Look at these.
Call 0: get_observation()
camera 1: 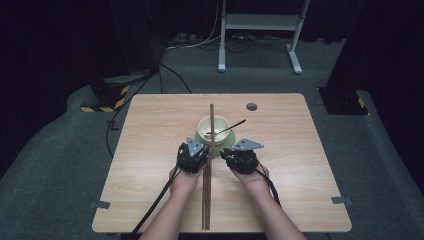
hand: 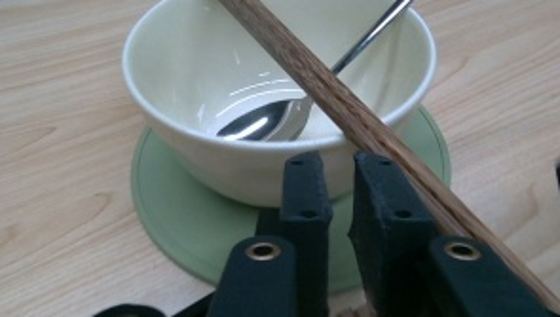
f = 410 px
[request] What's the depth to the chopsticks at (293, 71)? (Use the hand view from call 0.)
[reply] Roughly 14.1 cm
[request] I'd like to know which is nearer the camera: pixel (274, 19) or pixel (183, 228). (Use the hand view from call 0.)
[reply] Pixel (274, 19)
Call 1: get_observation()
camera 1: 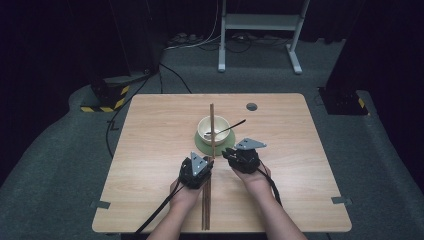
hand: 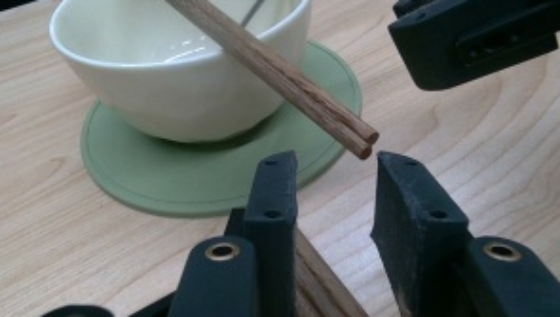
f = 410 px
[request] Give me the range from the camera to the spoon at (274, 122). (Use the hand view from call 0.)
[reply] Roughly 19.7 cm
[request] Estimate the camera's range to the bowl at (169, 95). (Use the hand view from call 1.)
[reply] Roughly 16.6 cm
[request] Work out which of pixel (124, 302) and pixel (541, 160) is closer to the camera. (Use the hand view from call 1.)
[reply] Pixel (124, 302)
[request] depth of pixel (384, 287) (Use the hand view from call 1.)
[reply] Roughly 15.6 cm
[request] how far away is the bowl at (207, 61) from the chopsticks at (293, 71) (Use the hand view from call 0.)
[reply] Roughly 8.1 cm
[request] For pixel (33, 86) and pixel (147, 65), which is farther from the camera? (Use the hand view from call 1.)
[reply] Pixel (33, 86)
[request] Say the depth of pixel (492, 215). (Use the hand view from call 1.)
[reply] Roughly 17.3 cm
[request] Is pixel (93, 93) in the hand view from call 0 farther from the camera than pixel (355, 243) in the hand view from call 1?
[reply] Yes
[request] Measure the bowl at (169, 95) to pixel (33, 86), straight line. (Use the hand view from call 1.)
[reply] Roughly 17.6 cm
